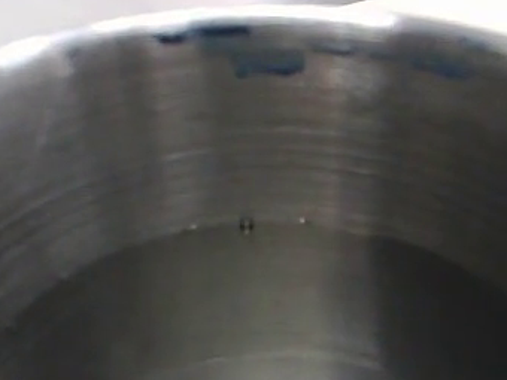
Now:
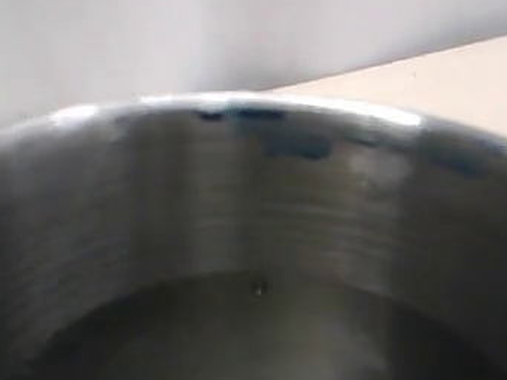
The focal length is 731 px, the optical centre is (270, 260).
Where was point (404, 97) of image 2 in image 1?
[494, 3]
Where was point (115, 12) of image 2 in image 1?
out of view
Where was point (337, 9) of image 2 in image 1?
out of view
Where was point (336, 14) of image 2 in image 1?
out of view
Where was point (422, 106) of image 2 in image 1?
out of view
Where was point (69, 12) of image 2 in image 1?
out of view
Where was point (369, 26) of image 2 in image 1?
out of view
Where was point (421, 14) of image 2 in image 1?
out of view
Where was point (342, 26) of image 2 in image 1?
out of view
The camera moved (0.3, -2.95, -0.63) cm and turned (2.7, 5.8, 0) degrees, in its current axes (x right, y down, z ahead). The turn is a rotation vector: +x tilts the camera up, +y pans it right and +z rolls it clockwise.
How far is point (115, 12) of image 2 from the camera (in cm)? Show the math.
Same point in image 1: out of view, so can't triangulate
Depth ≈ 40.7 cm
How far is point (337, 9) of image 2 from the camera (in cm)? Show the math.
Same point in image 1: out of view, so can't triangulate
Depth ≈ 49.6 cm
